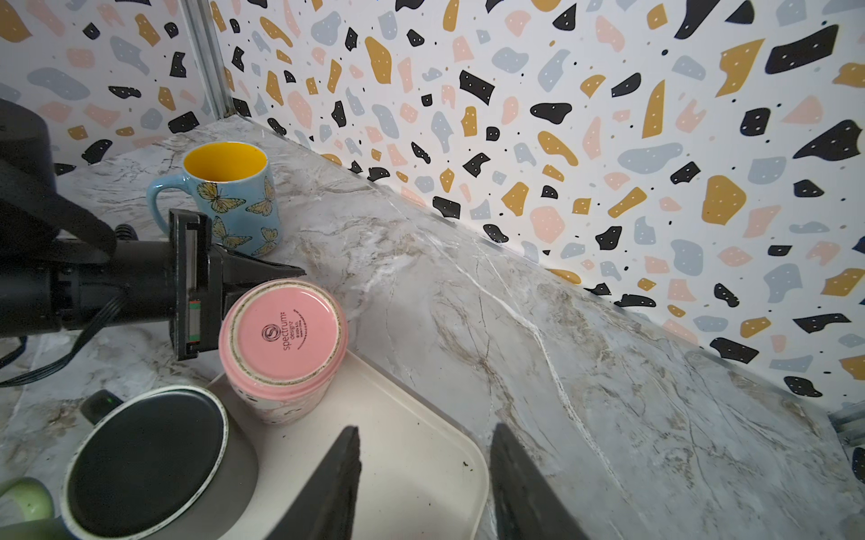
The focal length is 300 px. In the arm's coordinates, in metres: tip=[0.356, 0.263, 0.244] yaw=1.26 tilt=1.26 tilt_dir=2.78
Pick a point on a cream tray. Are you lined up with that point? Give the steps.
Cream tray: pixel (421, 471)
Where the gripper would land if lowered vertically: (377, 536)
Error right in the image ≈ 0.037 m
Error up in the image ≈ 0.044 m
Image right, in the arm's axes = (cos(yaw), sin(yaw)) = (cos(1.26), sin(1.26)) = (0.306, 0.952)
Image up, in the arm's axes = (-sin(yaw), cos(yaw)) = (-0.952, 0.306)
Move = error right × image right + error up × image up = 0.037 × (0.306, 0.952) + 0.044 × (-0.952, 0.306) = (-0.031, 0.049) m
Target = tip + move = (0.356, 0.263) + (-0.031, 0.049) = (0.325, 0.312) m
Length of the move = √((-0.031)² + 0.049²) = 0.058 m
Lined up (within 0.02 m)? 0.058 ≥ 0.02, so no
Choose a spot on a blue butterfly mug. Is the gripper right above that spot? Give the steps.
Blue butterfly mug: pixel (234, 200)
Where the gripper would land if lowered vertically: (377, 536)
Error right in the image ≈ -0.191 m
Error up in the image ≈ 0.259 m
Image right, in the arm's axes = (cos(yaw), sin(yaw)) = (cos(1.26), sin(1.26)) = (0.306, 0.952)
Image up, in the arm's axes = (-sin(yaw), cos(yaw)) = (-0.952, 0.306)
Move = error right × image right + error up × image up = -0.191 × (0.306, 0.952) + 0.259 × (-0.952, 0.306) = (-0.305, -0.103) m
Target = tip + move = (0.356, 0.263) + (-0.305, -0.103) = (0.051, 0.160) m
Length of the move = √((-0.305)² + (-0.103)²) = 0.322 m
Lined up (within 0.02 m)? 0.322 ≥ 0.02, so no
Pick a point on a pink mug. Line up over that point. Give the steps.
Pink mug: pixel (285, 345)
Where the gripper would land if lowered vertically: (377, 536)
Error right in the image ≈ -0.083 m
Error up in the image ≈ 0.088 m
Image right, in the arm's axes = (cos(yaw), sin(yaw)) = (cos(1.26), sin(1.26)) = (0.306, 0.952)
Image up, in the arm's axes = (-sin(yaw), cos(yaw)) = (-0.952, 0.306)
Move = error right × image right + error up × image up = -0.083 × (0.306, 0.952) + 0.088 × (-0.952, 0.306) = (-0.109, -0.052) m
Target = tip + move = (0.356, 0.263) + (-0.109, -0.052) = (0.247, 0.211) m
Length of the move = √((-0.109)² + (-0.052)²) = 0.121 m
Lined up before moving (within 0.02 m)? 0.121 ≥ 0.02, so no
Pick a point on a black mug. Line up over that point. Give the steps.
Black mug: pixel (145, 462)
Where the gripper would land if lowered vertically: (377, 536)
Error right in the image ≈ -0.147 m
Error up in the image ≈ 0.021 m
Image right, in the arm's axes = (cos(yaw), sin(yaw)) = (cos(1.26), sin(1.26)) = (0.306, 0.952)
Image up, in the arm's axes = (-sin(yaw), cos(yaw)) = (-0.952, 0.306)
Move = error right × image right + error up × image up = -0.147 × (0.306, 0.952) + 0.021 × (-0.952, 0.306) = (-0.065, -0.134) m
Target = tip + move = (0.356, 0.263) + (-0.065, -0.134) = (0.291, 0.129) m
Length of the move = √((-0.065)² + (-0.134)²) = 0.149 m
Lined up before moving (within 0.02 m)? 0.149 ≥ 0.02, so no
